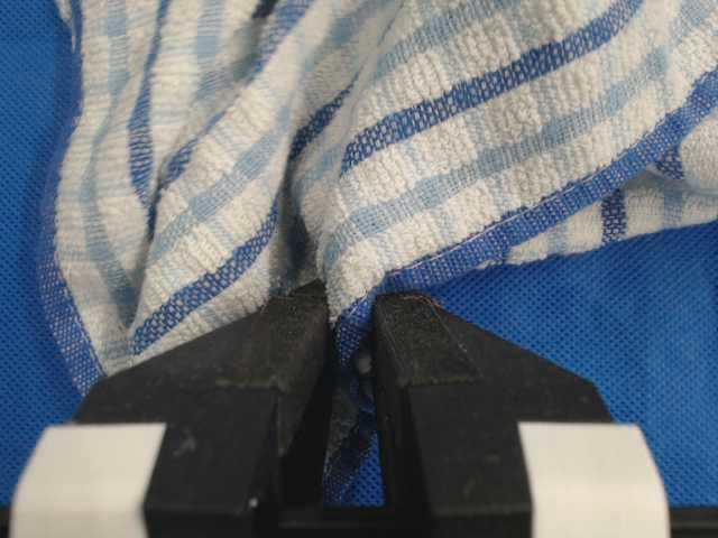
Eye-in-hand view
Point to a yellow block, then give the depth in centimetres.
I can't tell, because I don't see any yellow block.
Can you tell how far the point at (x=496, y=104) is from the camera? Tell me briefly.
Looks like 13.9 cm.
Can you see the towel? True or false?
true
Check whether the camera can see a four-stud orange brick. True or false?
false
